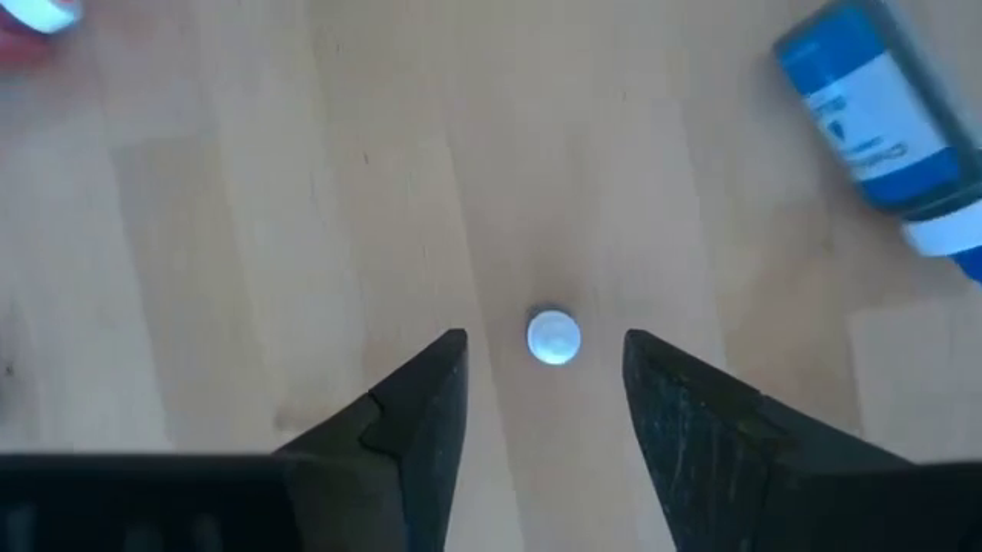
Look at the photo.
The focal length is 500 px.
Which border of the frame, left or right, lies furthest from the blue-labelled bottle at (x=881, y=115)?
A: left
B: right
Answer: A: left
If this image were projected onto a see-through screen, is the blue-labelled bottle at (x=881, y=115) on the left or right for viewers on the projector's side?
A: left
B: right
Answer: B: right
